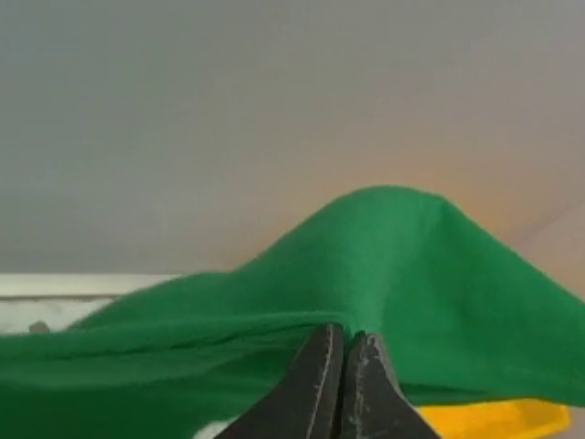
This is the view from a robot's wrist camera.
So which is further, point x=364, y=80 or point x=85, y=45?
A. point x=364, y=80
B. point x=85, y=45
A.
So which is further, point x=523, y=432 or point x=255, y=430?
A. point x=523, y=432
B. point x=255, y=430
A.
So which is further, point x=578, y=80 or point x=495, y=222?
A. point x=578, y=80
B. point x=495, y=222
B.
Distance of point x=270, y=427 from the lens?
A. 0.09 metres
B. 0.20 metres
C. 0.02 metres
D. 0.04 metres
A.
